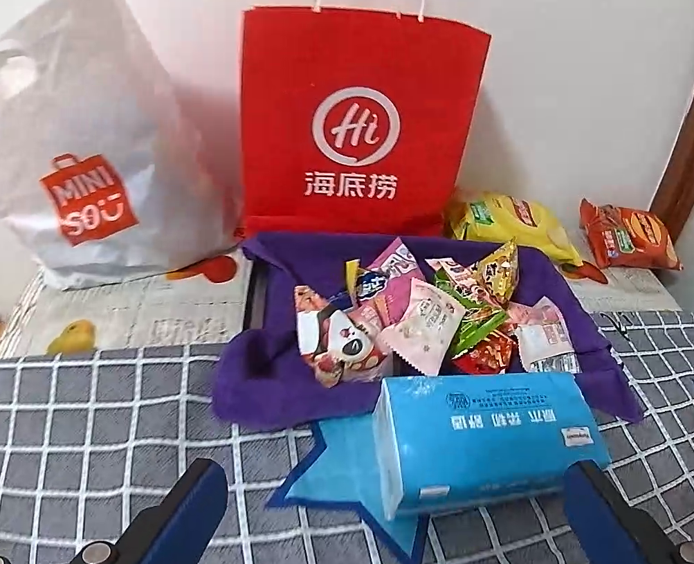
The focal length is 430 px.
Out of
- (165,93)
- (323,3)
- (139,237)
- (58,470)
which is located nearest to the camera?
(58,470)

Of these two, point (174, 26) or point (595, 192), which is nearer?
point (174, 26)

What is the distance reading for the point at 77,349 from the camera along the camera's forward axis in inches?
13.81

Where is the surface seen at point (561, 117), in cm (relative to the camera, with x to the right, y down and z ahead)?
(30.7, -25.7, 54.4)

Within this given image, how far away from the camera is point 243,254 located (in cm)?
45.8

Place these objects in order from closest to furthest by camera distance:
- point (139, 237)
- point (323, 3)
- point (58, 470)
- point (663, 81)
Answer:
point (58, 470) < point (139, 237) < point (323, 3) < point (663, 81)

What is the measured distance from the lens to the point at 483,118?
1.778 ft

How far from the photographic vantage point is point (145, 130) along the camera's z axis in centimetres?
33.7

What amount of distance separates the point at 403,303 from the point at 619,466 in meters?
0.240

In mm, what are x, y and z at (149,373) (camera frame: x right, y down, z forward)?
(-169, 71, 328)

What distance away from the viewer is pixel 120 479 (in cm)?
25.6

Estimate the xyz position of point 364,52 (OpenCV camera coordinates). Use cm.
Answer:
(1.0, -21.4, 35.4)

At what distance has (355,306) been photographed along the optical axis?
13.64 inches

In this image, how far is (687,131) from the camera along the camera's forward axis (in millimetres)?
535

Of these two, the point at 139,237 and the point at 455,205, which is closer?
the point at 139,237

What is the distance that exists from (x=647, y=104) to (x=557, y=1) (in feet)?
0.796

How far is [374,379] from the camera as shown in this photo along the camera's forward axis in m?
0.304

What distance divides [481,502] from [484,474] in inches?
1.53

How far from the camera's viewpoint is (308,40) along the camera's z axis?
34.3cm

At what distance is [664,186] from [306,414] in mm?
733

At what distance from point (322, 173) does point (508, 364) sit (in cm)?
26.4

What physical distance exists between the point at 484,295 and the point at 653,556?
0.372 meters

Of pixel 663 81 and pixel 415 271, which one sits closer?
pixel 415 271
